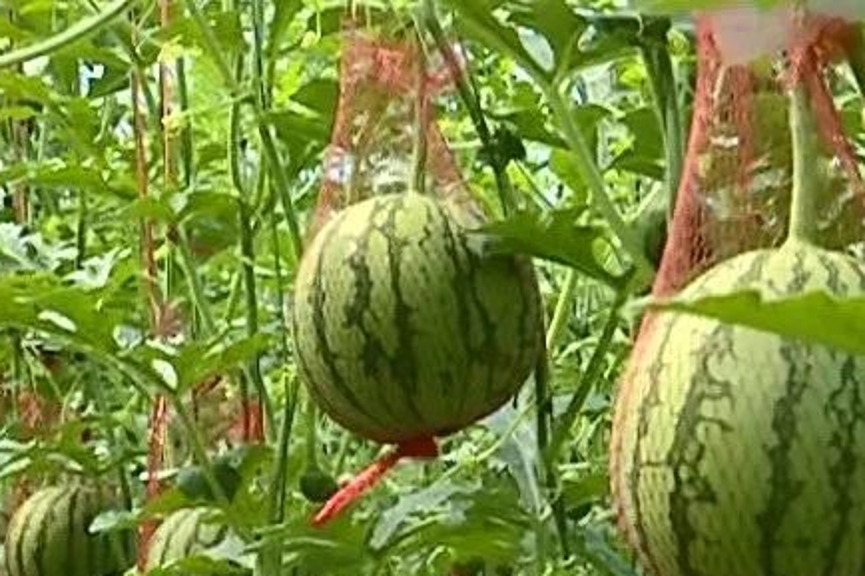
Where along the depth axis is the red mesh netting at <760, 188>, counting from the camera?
178.0 cm
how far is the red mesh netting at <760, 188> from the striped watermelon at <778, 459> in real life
26.3 cm
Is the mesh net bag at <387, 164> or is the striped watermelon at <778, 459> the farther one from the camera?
The mesh net bag
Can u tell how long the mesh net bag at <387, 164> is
31.7 cm
